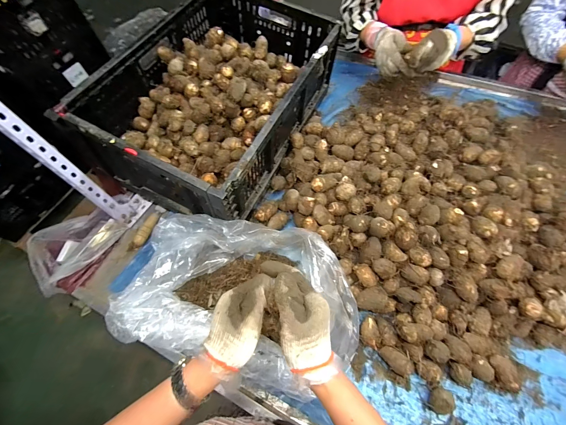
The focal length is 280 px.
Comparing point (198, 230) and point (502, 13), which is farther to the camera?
point (502, 13)

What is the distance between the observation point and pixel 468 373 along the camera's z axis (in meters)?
0.483

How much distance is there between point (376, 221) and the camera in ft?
1.828

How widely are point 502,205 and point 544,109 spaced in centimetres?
43.3

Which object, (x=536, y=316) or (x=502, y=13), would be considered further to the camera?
(x=502, y=13)

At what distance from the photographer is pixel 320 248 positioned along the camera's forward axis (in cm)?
52.4

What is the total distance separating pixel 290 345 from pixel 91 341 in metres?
1.673

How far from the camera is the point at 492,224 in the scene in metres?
0.566

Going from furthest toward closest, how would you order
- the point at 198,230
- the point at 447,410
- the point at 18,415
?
the point at 18,415 → the point at 198,230 → the point at 447,410

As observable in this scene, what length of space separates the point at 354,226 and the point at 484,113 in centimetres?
50.4

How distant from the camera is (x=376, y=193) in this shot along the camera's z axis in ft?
2.148

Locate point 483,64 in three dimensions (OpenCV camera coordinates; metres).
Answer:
(0.977, -0.720, 1.336)

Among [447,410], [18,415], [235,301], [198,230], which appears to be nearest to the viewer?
[235,301]

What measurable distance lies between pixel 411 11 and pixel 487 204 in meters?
0.574

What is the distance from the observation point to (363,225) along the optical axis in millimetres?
572

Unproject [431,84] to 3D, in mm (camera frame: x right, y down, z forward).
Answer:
(475, -410, 882)

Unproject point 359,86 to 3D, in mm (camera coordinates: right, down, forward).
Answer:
(253, -415, 912)

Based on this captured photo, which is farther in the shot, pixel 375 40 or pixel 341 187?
pixel 375 40

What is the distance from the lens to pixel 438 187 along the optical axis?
0.639m

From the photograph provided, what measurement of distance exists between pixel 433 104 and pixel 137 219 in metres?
0.883

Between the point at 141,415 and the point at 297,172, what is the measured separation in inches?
20.79

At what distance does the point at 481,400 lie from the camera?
1.597 feet

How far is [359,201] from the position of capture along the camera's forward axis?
2.013ft
